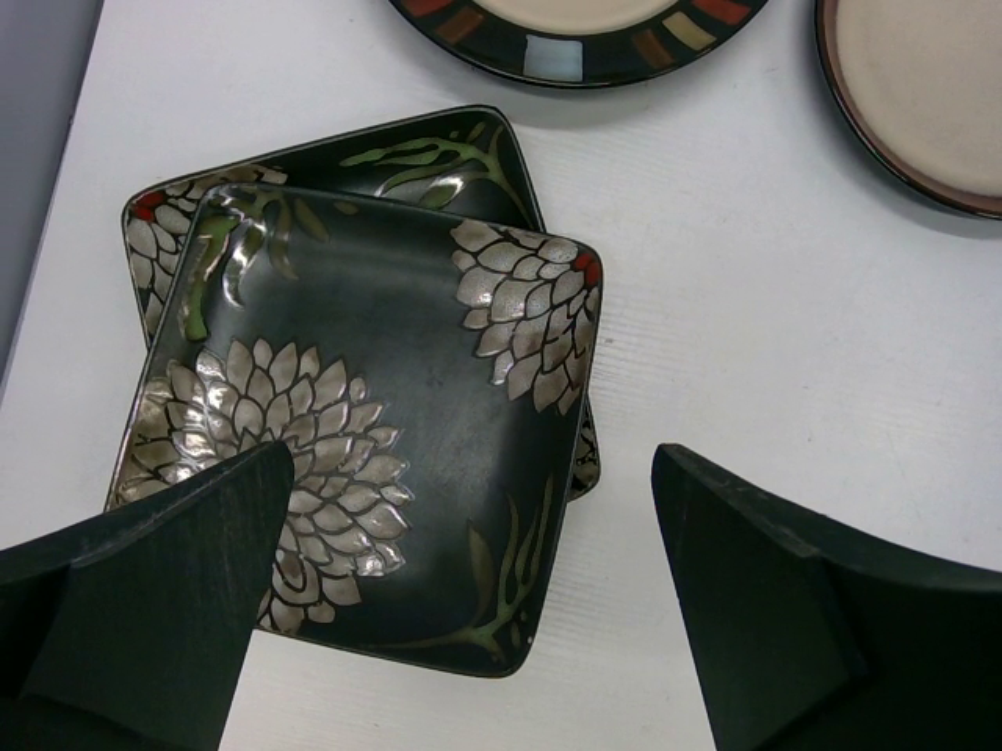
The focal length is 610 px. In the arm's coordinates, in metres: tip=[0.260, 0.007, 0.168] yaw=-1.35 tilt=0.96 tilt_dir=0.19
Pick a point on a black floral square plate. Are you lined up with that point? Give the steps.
Black floral square plate: at (404, 343)
Spot straight below the gripper: (474, 444)
Error right in the image ≈ -0.032 m
Error up in the image ≈ 0.046 m
Image right, in the arm's axes = (cos(yaw), sin(yaw)) = (cos(-1.35), sin(-1.35)) = (0.219, -0.976)
Image up, in the arm's axes = (-sin(yaw), cos(yaw)) = (0.976, 0.219)
Move = error right × image right + error up × image up = -0.032 × (0.219, -0.976) + 0.046 × (0.976, 0.219) = (0.038, 0.041) m
New position = tip + move = (0.260, 0.007) + (0.038, 0.041) = (0.298, 0.048) m
Distance to move = √(0.038² + 0.041²) = 0.056 m
Lined up (within 0.02 m)? 0.056 ≥ 0.02, so no
